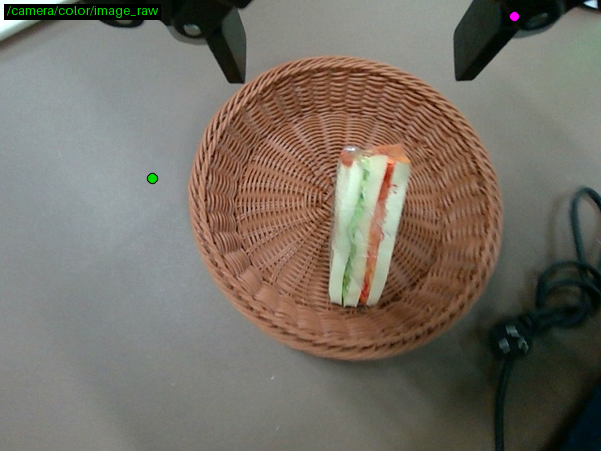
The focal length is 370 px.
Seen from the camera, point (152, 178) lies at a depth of 380 mm.
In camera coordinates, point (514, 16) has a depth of 101 mm.
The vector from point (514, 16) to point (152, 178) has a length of 350 mm.
